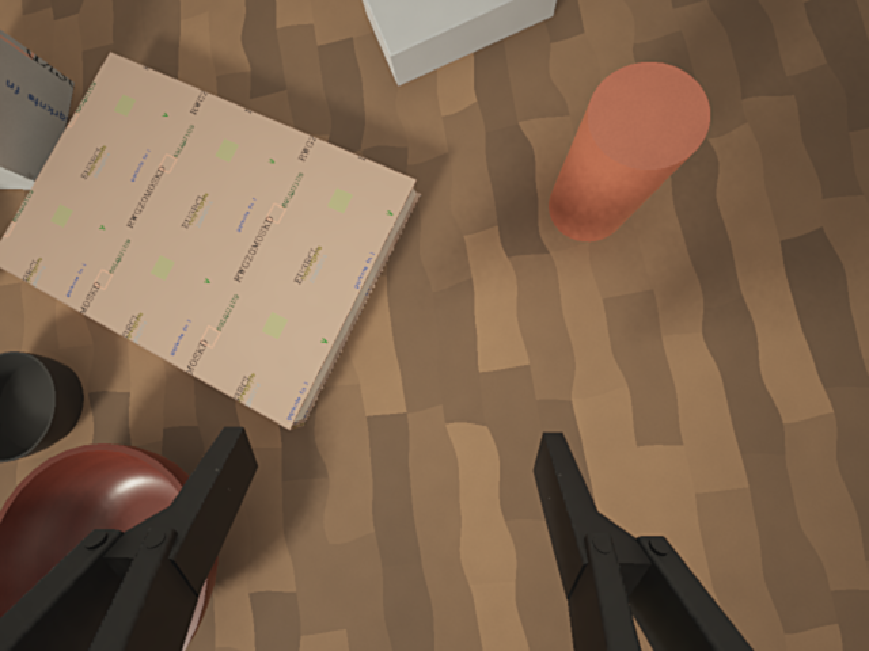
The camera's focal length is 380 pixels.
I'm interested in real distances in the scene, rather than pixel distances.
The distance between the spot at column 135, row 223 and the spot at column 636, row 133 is 24.8 centimetres.
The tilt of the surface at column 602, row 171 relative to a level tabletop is 90 degrees.
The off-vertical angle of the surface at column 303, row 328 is 90 degrees.
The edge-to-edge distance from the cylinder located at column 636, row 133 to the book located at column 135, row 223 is 7.0 centimetres.
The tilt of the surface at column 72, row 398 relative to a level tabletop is 73 degrees.
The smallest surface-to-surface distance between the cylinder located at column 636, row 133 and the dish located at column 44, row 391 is 27.7 centimetres.
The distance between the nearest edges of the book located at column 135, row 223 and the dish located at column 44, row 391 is 3.1 centimetres.
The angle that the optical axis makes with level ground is 81 degrees.
